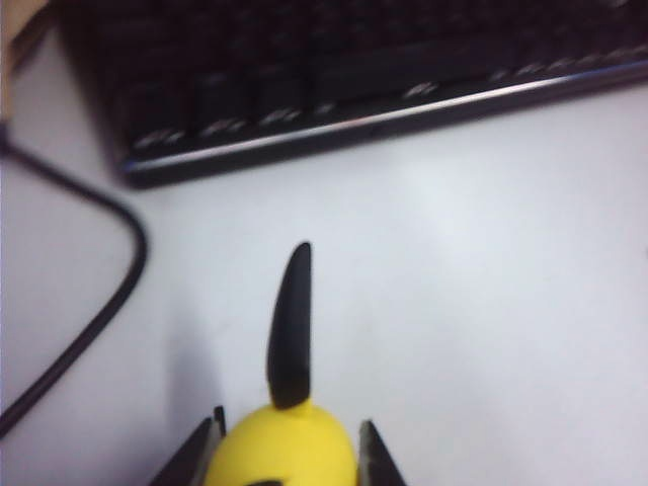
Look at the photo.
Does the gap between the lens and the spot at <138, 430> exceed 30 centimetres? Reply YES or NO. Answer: NO
